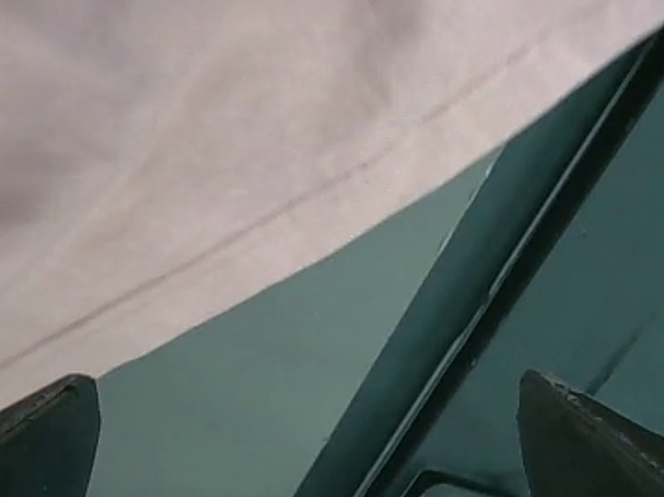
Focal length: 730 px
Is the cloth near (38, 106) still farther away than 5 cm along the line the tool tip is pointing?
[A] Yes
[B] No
A
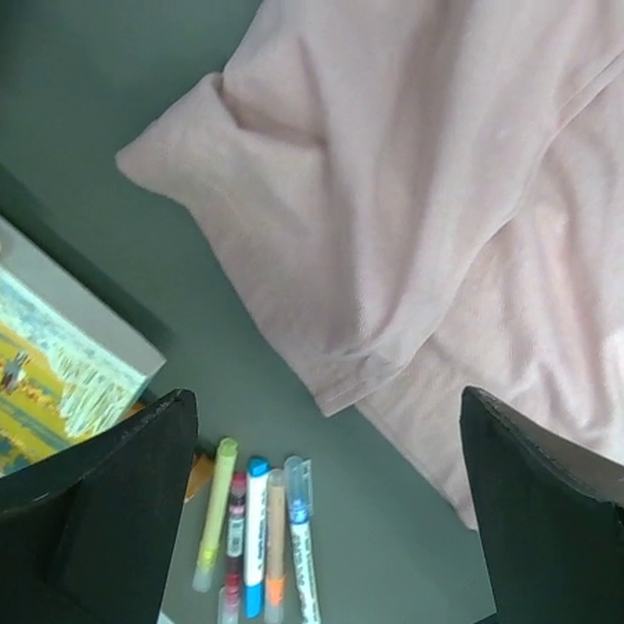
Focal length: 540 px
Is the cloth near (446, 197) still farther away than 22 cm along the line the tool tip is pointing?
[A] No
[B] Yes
A
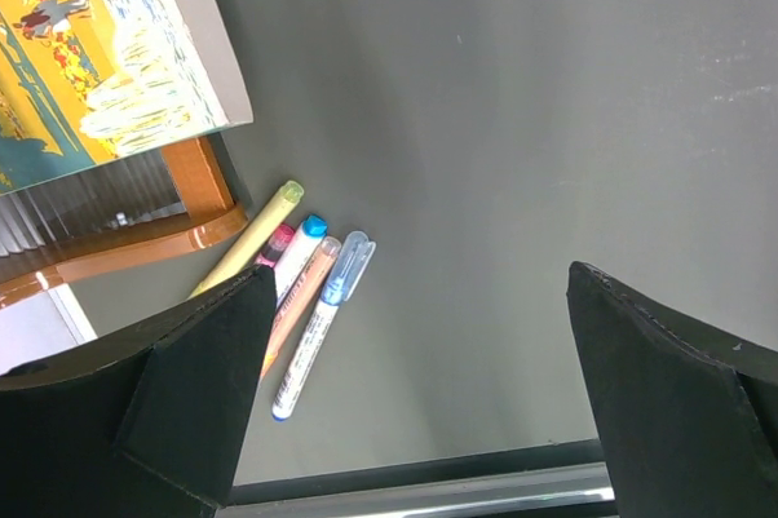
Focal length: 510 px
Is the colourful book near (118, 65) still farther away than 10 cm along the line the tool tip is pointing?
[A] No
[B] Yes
A
